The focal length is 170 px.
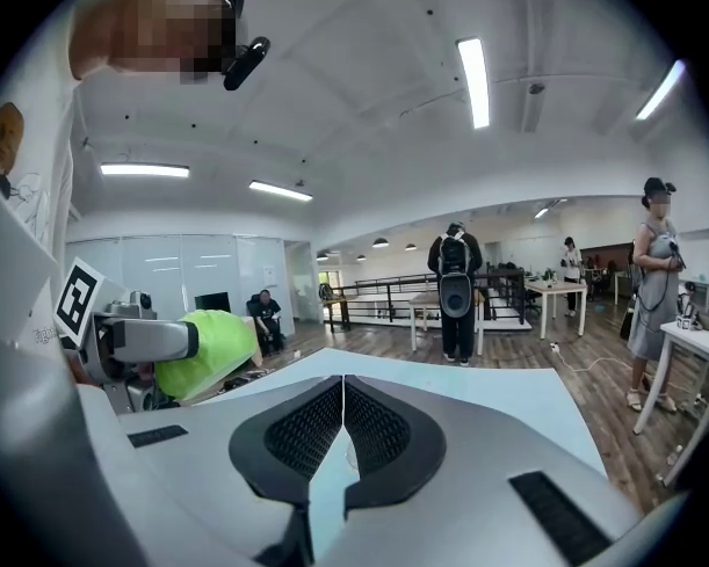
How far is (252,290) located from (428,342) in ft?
11.398

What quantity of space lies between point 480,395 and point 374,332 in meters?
3.128

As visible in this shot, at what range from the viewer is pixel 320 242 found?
4.580 meters

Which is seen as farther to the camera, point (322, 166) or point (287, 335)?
point (287, 335)

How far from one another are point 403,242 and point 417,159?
338.7 centimetres

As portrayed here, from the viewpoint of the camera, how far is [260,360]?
7.962 ft

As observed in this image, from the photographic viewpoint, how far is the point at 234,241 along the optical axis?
3117mm

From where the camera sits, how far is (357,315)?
175.93 inches

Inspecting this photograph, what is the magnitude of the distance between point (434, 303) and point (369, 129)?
3.021m

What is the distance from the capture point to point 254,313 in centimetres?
293.9

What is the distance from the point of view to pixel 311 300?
4.732m

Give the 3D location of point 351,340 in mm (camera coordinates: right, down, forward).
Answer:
(-63, 1071, 3207)

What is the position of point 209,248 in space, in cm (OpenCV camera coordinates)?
(-272.5, -68.3, 272.2)

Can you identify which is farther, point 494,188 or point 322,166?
point 322,166

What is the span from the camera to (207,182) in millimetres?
2605

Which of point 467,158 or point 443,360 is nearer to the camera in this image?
point 443,360

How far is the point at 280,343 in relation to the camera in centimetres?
309.1

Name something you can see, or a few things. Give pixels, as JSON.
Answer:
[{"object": "cabbage", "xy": [214, 350]}]
